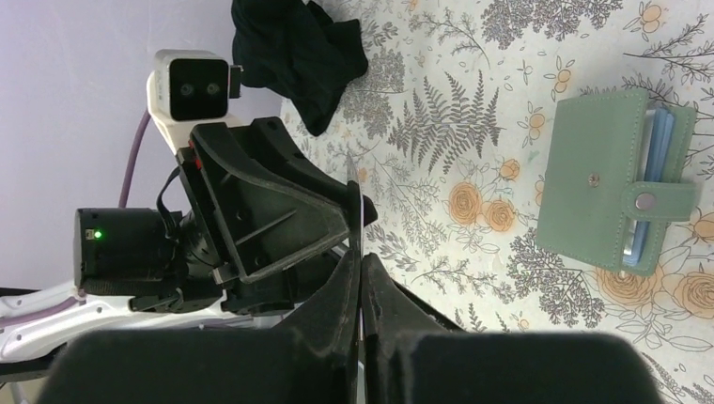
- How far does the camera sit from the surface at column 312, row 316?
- 8.5 cm
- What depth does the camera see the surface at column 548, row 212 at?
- 28.4 cm
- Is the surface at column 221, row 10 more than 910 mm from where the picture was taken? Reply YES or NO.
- NO
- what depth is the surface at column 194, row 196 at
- 25.1 cm
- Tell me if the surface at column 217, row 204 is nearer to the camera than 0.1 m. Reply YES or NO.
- NO
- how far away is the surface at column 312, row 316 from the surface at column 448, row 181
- 32.6 cm
